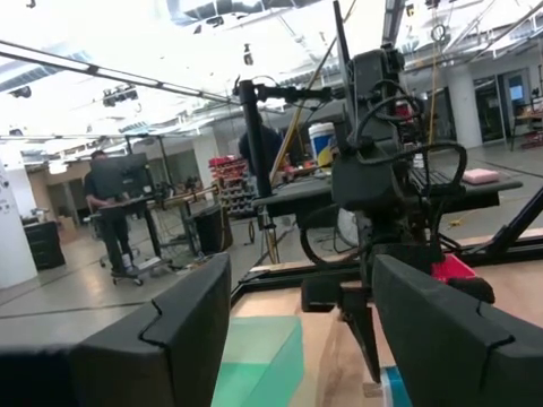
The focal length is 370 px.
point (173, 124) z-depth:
492.4 cm
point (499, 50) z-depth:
459.7 cm
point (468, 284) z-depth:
35.7 cm
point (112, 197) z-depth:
355.6 cm
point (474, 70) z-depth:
463.3 cm
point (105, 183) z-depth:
353.4 cm
